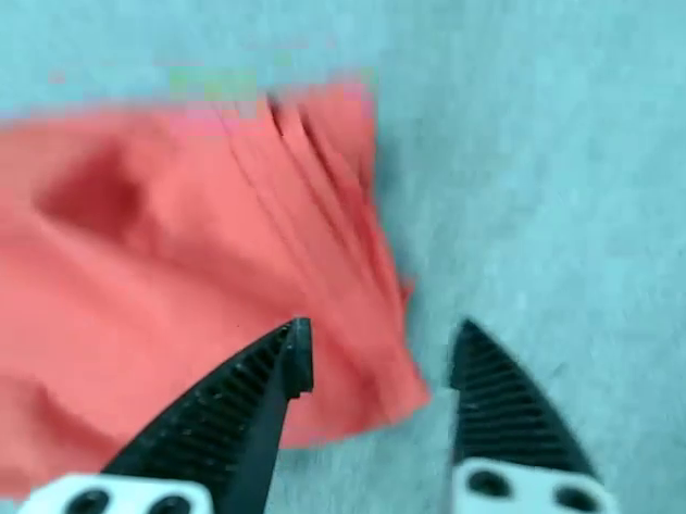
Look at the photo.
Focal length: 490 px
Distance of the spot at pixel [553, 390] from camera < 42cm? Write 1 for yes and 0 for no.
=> 1
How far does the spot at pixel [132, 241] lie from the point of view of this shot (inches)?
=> It's 8.2in away.
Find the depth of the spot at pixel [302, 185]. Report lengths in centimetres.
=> Somewhere near 21.6cm.
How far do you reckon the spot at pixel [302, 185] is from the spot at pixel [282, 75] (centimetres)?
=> 5.3cm or so.
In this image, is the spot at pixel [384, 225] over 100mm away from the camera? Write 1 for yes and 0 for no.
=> 1
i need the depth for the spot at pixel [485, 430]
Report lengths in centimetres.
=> 9.0cm, roughly.
